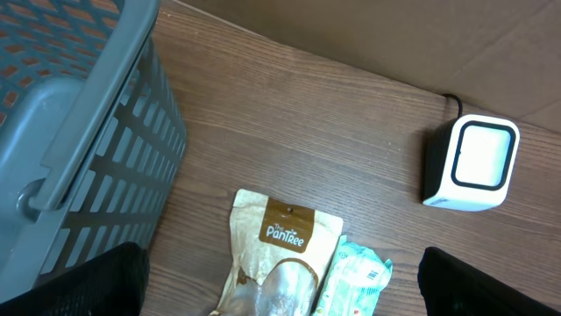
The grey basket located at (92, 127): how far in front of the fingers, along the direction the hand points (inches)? About 2.7in
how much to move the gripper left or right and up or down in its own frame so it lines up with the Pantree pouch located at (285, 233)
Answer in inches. Right: 0.2in; down: 7.0in
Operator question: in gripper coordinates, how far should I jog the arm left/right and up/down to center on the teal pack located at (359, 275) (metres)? Right: 0.103m; down: 0.229m
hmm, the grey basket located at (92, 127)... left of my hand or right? Left
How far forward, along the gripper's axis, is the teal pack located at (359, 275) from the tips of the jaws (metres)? About 0.197m
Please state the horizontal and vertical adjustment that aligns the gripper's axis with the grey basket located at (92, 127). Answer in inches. Left: 3.9in; up: 0.9in
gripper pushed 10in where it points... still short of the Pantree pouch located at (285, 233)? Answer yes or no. No
